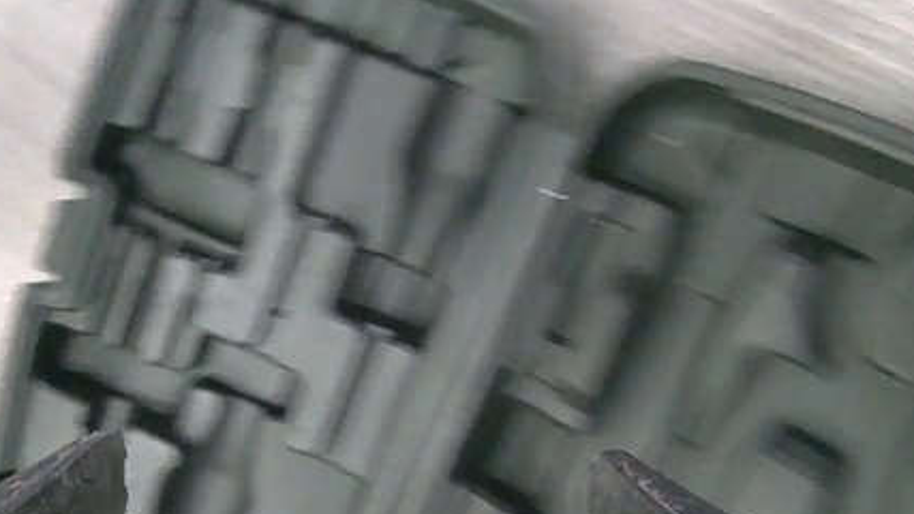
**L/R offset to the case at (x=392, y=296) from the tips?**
right by 1.1 centimetres

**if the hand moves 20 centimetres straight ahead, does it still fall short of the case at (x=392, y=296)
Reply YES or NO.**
NO

